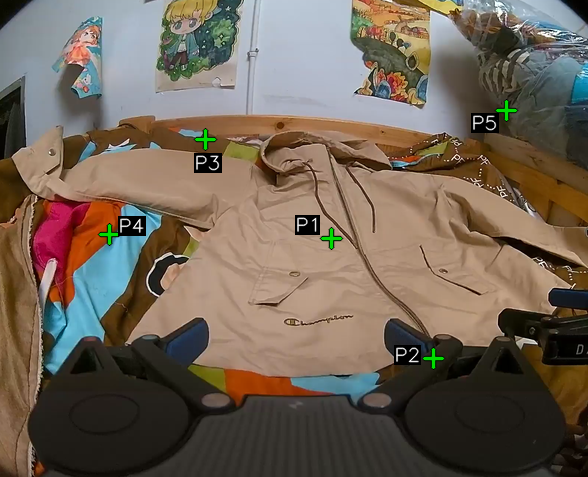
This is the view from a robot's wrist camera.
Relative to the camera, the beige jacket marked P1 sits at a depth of 0.481 metres.
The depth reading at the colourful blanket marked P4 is 0.310 metres.
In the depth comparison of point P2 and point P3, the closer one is point P2.
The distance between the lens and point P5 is 0.536 metres.
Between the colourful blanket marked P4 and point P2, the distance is 0.382 metres.
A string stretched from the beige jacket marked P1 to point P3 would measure 0.392 metres.
